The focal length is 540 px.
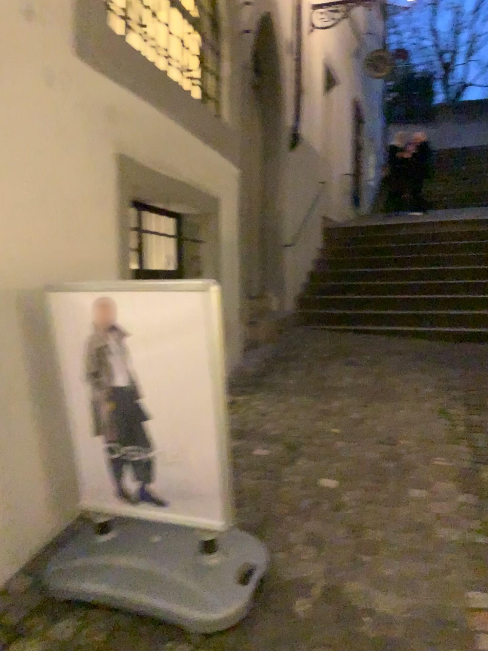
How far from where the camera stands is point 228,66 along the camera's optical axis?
4.60 meters

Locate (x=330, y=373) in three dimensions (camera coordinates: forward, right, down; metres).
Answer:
(4.56, 0.73, 0.46)

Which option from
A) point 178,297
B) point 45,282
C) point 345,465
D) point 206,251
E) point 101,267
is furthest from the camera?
point 206,251

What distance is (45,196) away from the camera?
7.24 ft

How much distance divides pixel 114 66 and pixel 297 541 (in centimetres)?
238

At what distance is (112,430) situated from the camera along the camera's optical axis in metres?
2.02

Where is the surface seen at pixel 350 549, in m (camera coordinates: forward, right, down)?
(2.17, 0.43, 0.92)

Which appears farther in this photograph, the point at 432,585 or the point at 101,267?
the point at 101,267

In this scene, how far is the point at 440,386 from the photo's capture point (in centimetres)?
415

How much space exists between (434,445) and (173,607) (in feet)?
6.29

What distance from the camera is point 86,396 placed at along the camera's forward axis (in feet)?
6.76

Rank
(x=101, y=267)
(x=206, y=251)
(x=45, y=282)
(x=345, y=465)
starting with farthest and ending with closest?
(x=206, y=251) → (x=345, y=465) → (x=101, y=267) → (x=45, y=282)

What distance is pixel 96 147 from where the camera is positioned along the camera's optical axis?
256cm

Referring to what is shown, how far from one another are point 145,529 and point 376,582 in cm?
87

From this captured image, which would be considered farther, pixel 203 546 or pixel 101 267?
pixel 101 267

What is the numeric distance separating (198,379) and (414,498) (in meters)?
1.35

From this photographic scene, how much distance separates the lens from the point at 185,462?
193 cm

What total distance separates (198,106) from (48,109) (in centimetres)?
182

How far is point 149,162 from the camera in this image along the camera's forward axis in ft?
10.2

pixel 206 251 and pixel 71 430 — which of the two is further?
pixel 206 251

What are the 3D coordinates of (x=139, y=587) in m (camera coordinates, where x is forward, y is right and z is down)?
(1.85, -0.35, 0.91)

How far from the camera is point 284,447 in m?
3.16

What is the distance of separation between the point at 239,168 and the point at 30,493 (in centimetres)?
348
